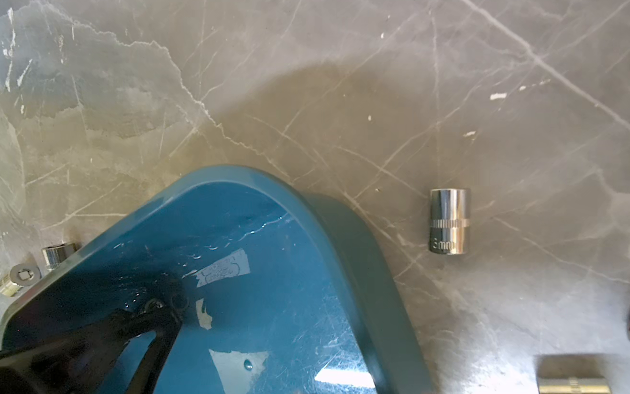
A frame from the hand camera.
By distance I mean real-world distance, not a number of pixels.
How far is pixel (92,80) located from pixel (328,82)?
about 19.4 centimeters
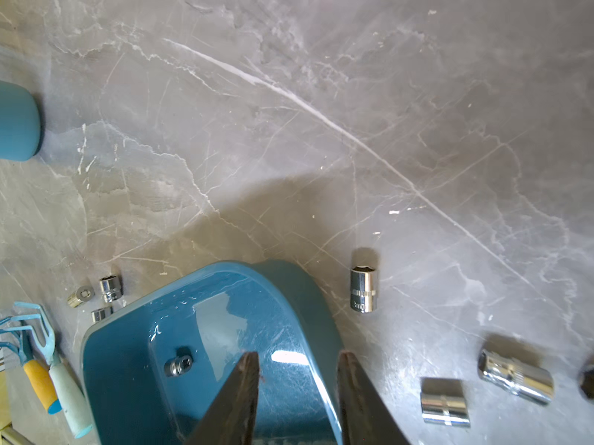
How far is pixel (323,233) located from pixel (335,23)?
about 14.0 centimeters
